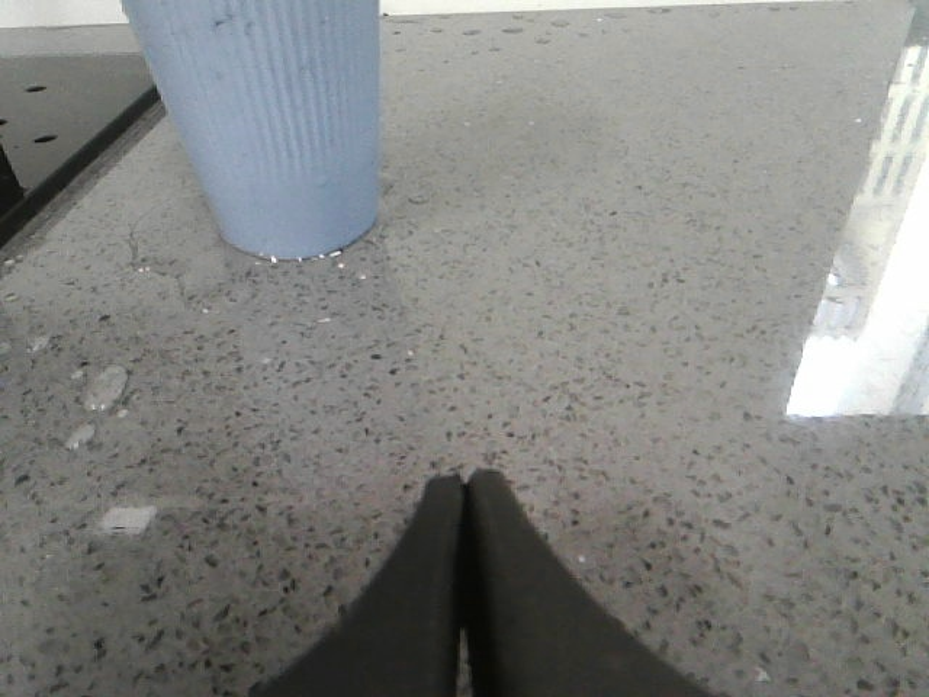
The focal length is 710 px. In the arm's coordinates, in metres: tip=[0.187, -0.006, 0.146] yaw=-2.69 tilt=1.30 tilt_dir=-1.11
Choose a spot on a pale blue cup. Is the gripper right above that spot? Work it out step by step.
Pale blue cup: at (277, 122)
Going straight down, the gripper lands at: (485, 631)
Offset right in the image ≈ -0.052 m
Offset up in the image ≈ 0.129 m
Image right, in the arm's axes = (cos(yaw), sin(yaw)) = (cos(-2.69), sin(-2.69)) = (-0.900, -0.436)
Image up, in the arm's axes = (-sin(yaw), cos(yaw)) = (0.436, -0.900)
Move = offset right × image right + offset up × image up = -0.052 × (-0.900, -0.436) + 0.129 × (0.436, -0.900) = (0.103, -0.093) m
New position = tip + move = (0.187, -0.006) + (0.103, -0.093) = (0.290, -0.099) m
Length of the move = √(0.103² + (-0.093)²) = 0.139 m
Lined up (within 0.02 m)? 0.139 ≥ 0.02, so no
